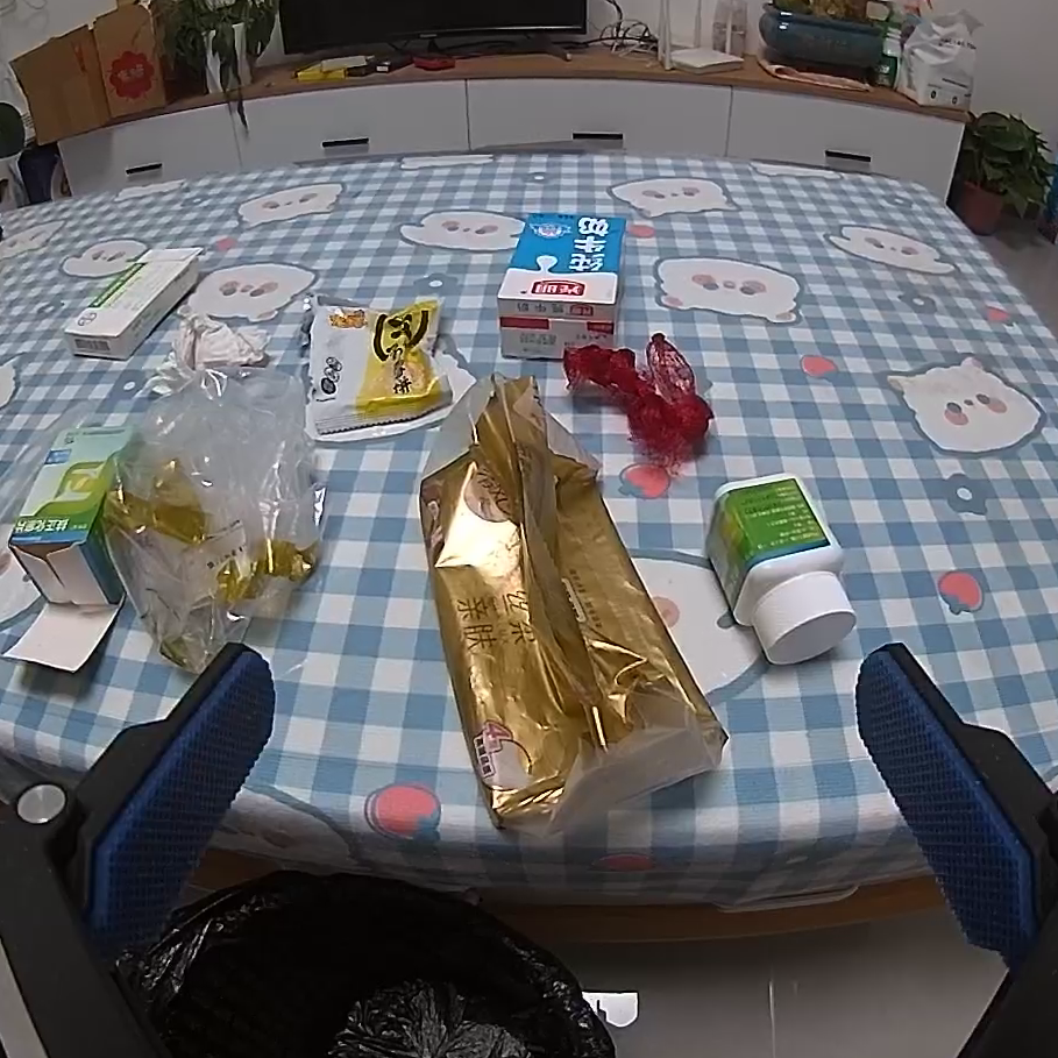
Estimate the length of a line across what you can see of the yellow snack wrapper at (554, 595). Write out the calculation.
Real size ≈ 7.7 cm
Opposite edges: (444, 650), (629, 558)
Size in the image = √((629 − 444)² + (650 − 558)²) = 207 px
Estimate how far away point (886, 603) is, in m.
0.286
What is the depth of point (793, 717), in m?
0.249
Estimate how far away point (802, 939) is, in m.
0.545
